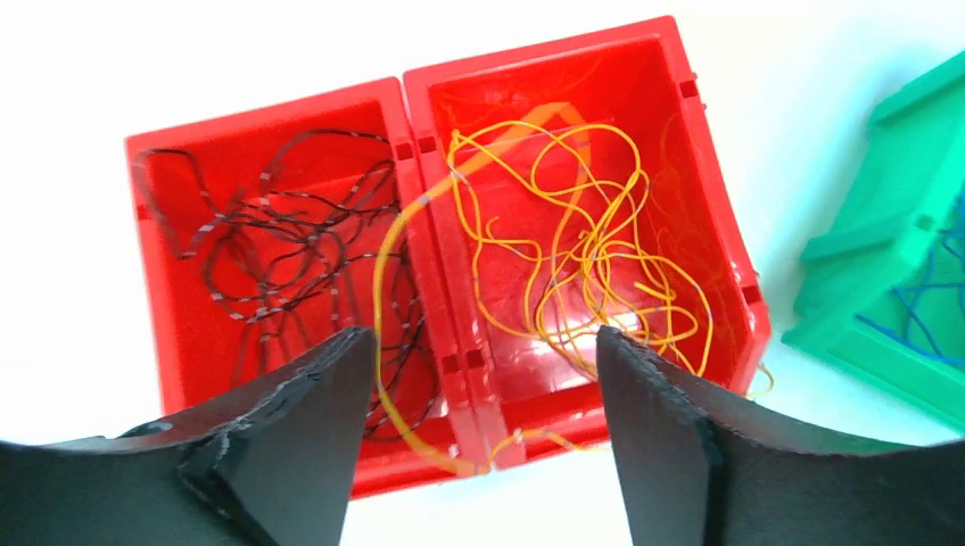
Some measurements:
Question: Say how far the tool tip is from the green plastic bin near (885, 247).
[A] 179 mm [B] 281 mm [C] 694 mm [D] 441 mm
Answer: A

